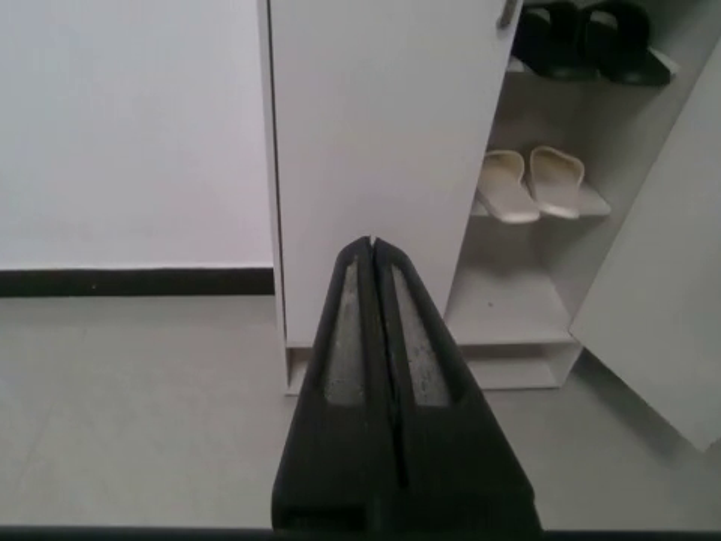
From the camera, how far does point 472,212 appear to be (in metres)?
0.658

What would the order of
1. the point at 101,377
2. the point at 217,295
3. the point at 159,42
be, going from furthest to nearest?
the point at 217,295
the point at 101,377
the point at 159,42

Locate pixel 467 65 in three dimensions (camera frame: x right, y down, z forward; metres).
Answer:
(0.098, -0.190, 0.464)

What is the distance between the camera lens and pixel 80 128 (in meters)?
0.705

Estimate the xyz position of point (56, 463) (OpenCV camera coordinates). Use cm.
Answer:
(-43.4, 27.5, 66.7)

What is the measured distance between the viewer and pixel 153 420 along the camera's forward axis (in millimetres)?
733

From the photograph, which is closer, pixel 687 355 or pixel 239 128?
pixel 687 355

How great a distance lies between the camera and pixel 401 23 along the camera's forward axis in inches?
16.95

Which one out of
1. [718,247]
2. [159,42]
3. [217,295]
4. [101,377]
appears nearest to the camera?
[718,247]

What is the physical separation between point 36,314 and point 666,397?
1007mm

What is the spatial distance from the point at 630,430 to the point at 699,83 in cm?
53.3

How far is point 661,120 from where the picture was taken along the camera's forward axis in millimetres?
582

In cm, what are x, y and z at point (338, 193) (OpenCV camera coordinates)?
(-2.5, -8.4, 53.4)

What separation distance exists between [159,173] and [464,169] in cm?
49.0

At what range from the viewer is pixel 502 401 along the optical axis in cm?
81.4

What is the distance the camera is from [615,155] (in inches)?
26.18

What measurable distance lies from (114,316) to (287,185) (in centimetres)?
54.4

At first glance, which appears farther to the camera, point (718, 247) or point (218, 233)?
point (218, 233)

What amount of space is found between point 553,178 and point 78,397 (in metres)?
0.788

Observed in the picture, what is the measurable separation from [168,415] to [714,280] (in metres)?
0.736

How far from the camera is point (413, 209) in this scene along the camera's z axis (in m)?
0.565

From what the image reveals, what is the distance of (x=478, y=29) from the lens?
44.4 cm
